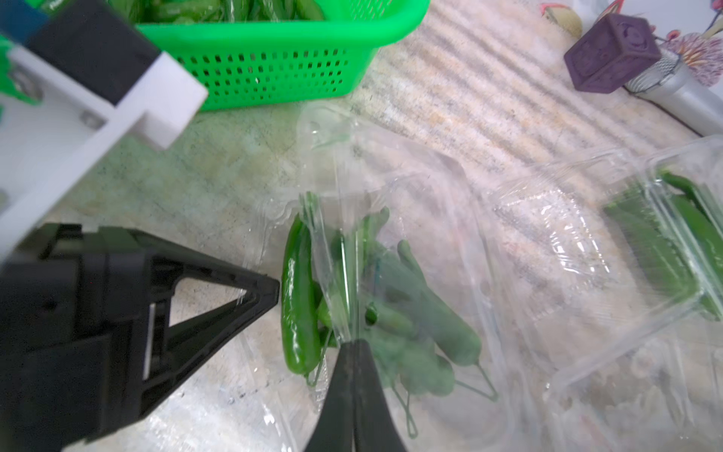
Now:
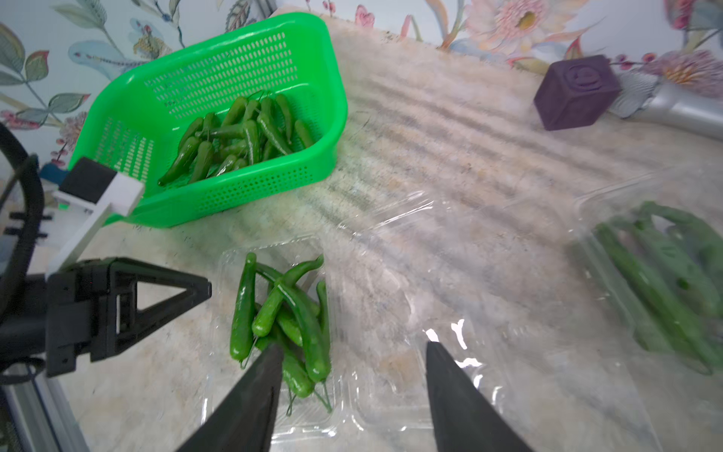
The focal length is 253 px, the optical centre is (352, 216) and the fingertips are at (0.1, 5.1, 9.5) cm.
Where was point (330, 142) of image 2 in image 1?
[403, 28]
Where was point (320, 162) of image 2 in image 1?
[363, 58]
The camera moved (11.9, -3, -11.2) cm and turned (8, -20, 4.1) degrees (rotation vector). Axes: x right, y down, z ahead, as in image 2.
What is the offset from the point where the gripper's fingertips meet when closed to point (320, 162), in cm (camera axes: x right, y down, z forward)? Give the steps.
Same point in image 1: (363, 58)
Lens distortion: small
Without the rotation = (363, 58) rotated by (-8, 20, -4.1) degrees = (442, 91)
Disparity in x = 442 − 320 = 122 px
Pixels from centre = 442 − 352 = 90 px
Depth = (focal length × move right − pixels from centre × move ahead) / disparity = (253 × 11.9 − 90 × (-11.2)) / 122 = (3010.7 − (-1008)) / 122 = 4018.7 / 122 = 32.9 cm
Right of the camera ≈ -4.2 cm
Down from the camera ≈ -6.6 cm
From the fingertips = (right, down, depth) − fingertips = (-4.2, -6.6, 32.9) − (0.1, 5.1, 9.5) = (-4.3, -11.7, 23.4) cm
If I closed now, would that point be between the fingertips? no
